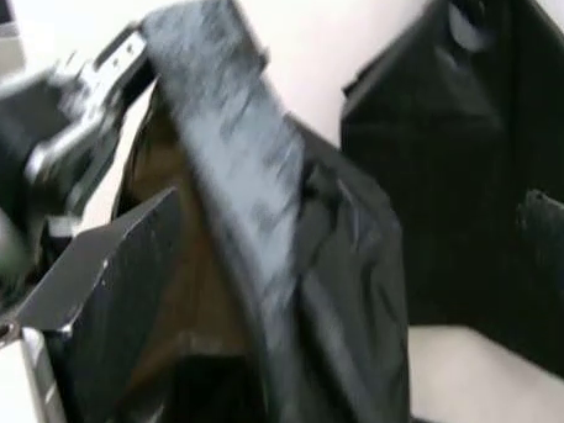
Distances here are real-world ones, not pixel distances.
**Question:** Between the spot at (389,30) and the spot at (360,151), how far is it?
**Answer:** 115 mm

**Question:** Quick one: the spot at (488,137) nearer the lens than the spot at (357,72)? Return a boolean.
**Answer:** True

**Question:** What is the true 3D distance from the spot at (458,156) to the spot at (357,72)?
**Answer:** 149 mm

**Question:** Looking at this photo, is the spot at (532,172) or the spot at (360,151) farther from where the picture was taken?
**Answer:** The spot at (360,151)

